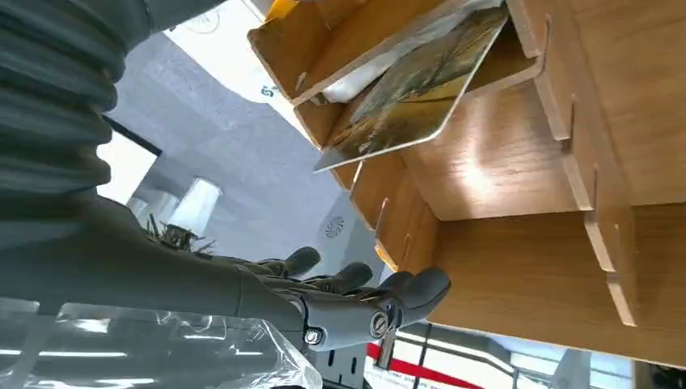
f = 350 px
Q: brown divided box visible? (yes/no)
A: yes
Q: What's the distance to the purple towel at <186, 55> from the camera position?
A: This image doesn't seem to have a purple towel in it.
